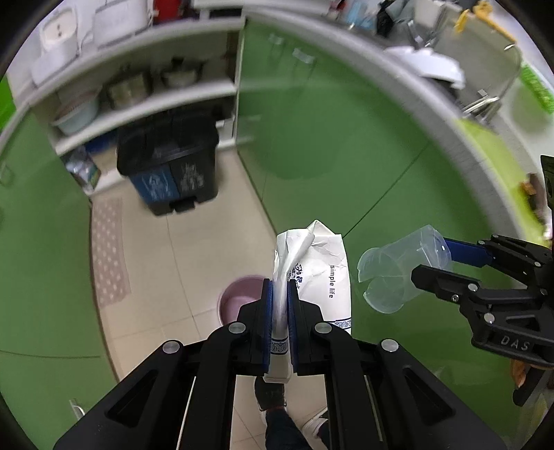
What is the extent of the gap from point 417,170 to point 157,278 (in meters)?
0.954

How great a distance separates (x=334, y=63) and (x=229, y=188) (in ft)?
2.816

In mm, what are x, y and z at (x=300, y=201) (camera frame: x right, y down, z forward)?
(61, -95, 615)

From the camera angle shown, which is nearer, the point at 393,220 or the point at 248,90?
the point at 393,220

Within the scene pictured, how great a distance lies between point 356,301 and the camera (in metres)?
0.494

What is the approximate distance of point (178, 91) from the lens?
73.6 centimetres

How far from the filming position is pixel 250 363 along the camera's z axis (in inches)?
2.55

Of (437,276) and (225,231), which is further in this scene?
(225,231)

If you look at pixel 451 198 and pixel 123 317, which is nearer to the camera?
pixel 451 198

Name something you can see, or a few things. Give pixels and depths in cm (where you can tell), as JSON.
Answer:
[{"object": "tiled floor", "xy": [156, 249], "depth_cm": 85.4}, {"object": "purple basin", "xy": [239, 299]}, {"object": "crumpled white paper bag", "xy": [317, 267], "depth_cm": 12.4}]

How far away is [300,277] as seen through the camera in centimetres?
11.9

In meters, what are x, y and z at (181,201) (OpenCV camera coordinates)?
(-0.460, -0.154, 0.915)

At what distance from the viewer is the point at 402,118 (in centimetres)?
22.1

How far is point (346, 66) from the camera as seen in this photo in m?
0.257

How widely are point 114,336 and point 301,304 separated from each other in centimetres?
100.7

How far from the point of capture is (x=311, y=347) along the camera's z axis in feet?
0.236

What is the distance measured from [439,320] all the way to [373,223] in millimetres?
215

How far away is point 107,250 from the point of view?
793 mm
